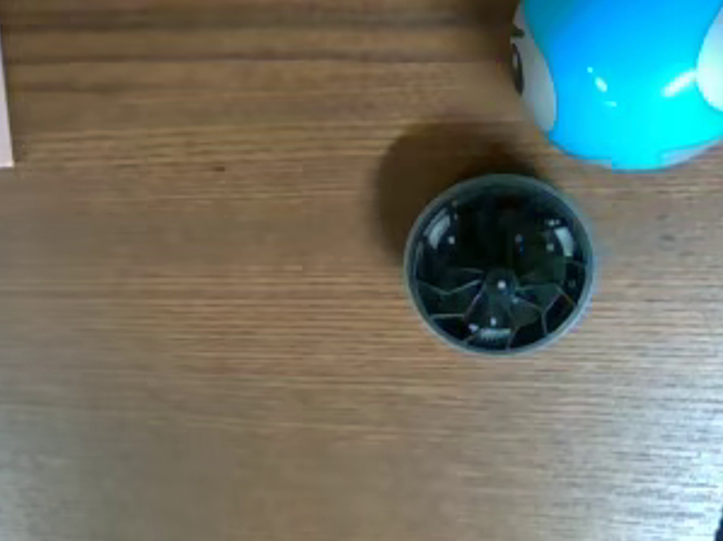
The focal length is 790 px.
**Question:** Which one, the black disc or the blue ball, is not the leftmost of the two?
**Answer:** The blue ball.

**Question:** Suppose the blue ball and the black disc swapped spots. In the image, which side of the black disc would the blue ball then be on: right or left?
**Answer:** Left.

